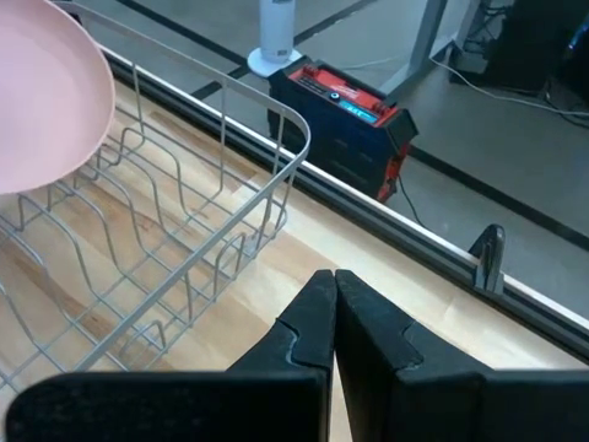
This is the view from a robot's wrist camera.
Should the gripper go up or down in the frame to approach the pink plate seen at x=15, y=81? Answer: Up
Which way should the gripper move sideways to line up with the pink plate seen at x=15, y=81, left or right? Answer: Left
As pictured, is the rack seen at x=75, y=270 to the right or the left of the gripper fingers? Answer: Left
If someone slid the pink plate seen at x=15, y=81 over to the rack seen at x=75, y=270, would it travel up or down in the frame? Answer: Down
